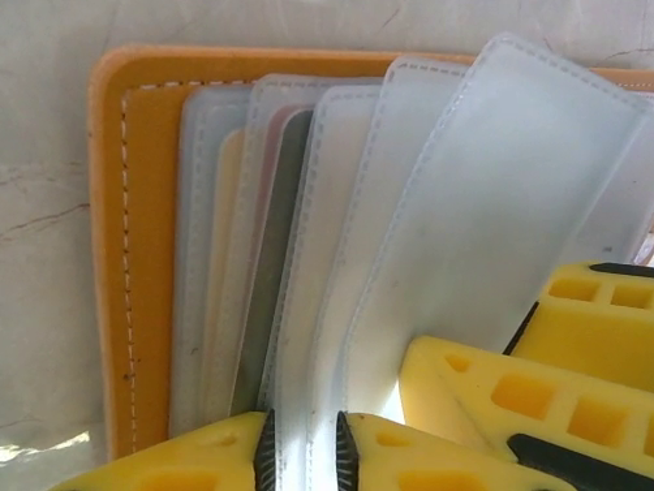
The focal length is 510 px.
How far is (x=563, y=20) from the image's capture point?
110 millimetres

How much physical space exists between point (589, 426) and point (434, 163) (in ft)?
0.173

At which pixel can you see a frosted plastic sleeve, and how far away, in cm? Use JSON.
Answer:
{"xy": [336, 218], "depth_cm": 7.7}

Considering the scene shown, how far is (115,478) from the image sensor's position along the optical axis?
0.209 feet

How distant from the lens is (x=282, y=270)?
7.6cm

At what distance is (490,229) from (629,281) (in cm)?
4.4

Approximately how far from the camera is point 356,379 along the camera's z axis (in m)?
0.105

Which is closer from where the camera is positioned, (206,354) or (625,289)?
(206,354)

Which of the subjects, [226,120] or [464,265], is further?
[464,265]

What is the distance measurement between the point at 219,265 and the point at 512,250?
0.067 meters

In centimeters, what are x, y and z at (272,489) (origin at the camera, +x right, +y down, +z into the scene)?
(-0.9, 4.1, 8.5)

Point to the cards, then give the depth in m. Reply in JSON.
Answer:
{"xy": [267, 270], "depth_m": 0.075}

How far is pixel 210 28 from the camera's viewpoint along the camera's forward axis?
0.213 ft

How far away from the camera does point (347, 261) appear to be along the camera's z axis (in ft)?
0.277

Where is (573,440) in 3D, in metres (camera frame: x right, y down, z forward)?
(0.039, 0.031, 0.082)

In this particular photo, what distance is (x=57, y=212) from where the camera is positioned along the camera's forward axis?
0.064 meters

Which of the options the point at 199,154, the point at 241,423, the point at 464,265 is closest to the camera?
the point at 199,154

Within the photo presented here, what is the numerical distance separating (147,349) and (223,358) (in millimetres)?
12

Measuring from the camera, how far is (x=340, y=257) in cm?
8.3
